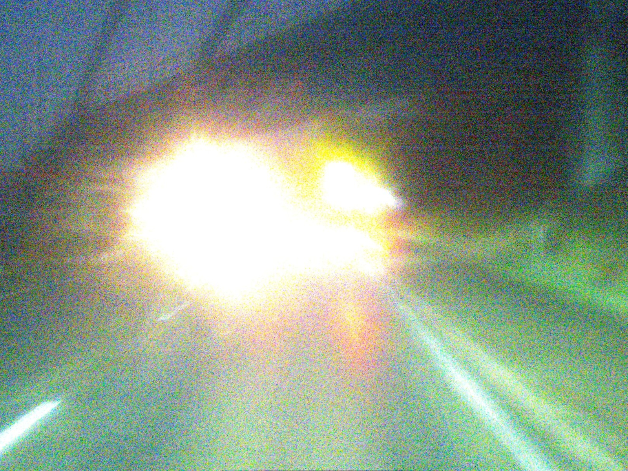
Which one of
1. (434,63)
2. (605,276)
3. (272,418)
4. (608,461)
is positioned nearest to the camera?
(608,461)

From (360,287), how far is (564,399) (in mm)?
15212

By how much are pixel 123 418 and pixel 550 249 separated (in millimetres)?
23450

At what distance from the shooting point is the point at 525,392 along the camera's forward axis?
11228 mm

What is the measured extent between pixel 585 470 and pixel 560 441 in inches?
45.9

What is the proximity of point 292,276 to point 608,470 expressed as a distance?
18.0 meters

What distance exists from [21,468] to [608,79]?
899 inches

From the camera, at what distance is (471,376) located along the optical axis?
1261 centimetres

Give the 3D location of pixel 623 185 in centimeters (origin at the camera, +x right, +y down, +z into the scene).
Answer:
(548, -88, 2381)

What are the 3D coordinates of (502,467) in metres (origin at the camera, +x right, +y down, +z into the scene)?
(1.16, 1.41, 8.23)

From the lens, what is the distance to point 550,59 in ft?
144

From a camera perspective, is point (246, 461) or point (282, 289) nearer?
point (246, 461)

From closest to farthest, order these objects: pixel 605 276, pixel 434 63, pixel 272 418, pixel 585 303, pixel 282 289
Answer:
pixel 272 418 < pixel 585 303 < pixel 605 276 < pixel 282 289 < pixel 434 63

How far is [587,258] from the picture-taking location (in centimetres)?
2440

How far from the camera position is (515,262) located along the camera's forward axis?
1250 inches

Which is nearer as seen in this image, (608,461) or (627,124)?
(608,461)

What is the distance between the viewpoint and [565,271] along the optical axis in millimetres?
26209

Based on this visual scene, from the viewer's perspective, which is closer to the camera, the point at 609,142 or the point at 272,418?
the point at 272,418

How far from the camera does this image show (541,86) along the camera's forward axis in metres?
50.7

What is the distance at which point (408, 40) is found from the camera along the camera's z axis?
3847 centimetres

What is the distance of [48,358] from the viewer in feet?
46.6

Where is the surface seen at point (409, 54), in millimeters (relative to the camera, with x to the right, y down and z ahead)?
(3004, -5649, 42287)

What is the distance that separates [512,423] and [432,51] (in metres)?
33.8
